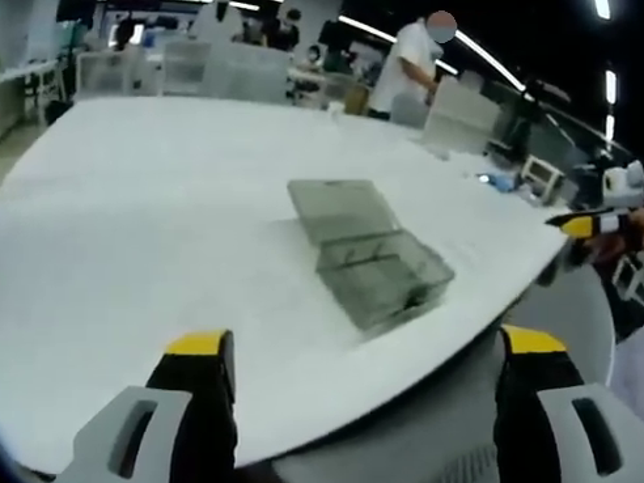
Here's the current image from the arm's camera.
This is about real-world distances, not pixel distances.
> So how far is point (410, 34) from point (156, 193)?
1.729 m
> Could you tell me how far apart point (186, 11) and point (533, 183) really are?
6.230 m
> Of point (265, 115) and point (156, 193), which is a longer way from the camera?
point (265, 115)
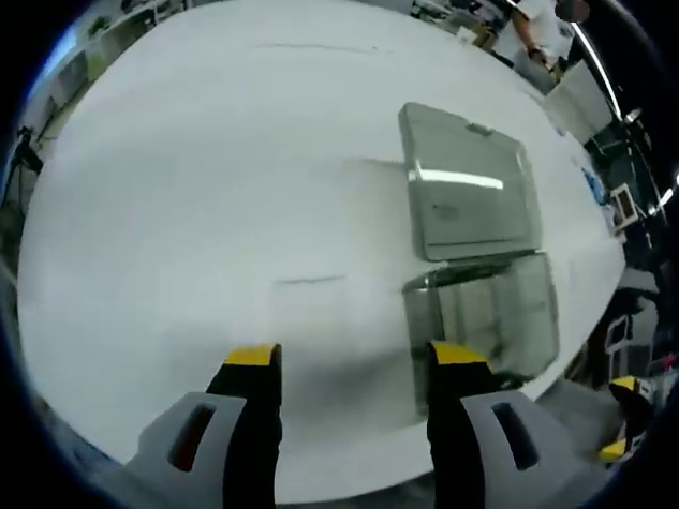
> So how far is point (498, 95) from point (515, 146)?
0.415 m
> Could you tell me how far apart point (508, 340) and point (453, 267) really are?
0.137 m
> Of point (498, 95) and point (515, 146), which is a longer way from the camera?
point (498, 95)
